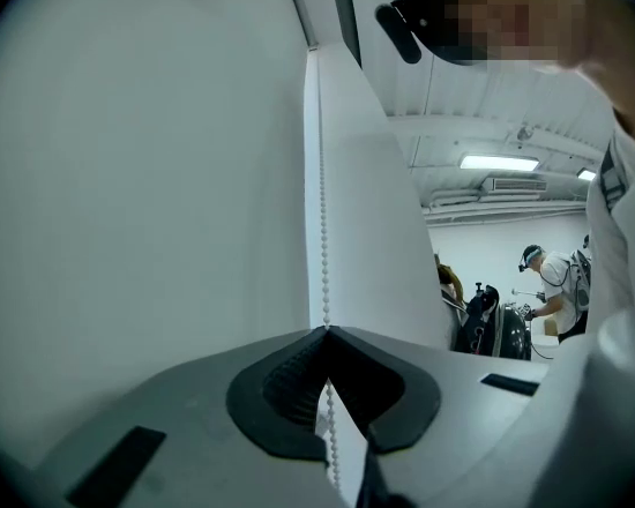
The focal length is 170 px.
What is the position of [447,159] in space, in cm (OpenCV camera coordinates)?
(151.4, -108.4, 157.6)

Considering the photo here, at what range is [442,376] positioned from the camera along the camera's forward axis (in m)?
0.05

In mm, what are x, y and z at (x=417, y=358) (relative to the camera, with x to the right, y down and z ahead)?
(44, 48, 66)

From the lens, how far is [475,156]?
117.8 centimetres

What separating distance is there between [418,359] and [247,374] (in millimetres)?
73

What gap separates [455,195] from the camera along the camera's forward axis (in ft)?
6.54

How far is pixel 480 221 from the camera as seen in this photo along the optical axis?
2.10 m

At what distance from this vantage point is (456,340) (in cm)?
43.8

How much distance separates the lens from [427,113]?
1.14 metres

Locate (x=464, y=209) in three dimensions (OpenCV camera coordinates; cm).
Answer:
(202.3, -59.0, 191.4)

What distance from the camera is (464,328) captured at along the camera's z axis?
416 mm

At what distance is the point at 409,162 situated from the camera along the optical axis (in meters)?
1.71

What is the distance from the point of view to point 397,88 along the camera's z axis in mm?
986
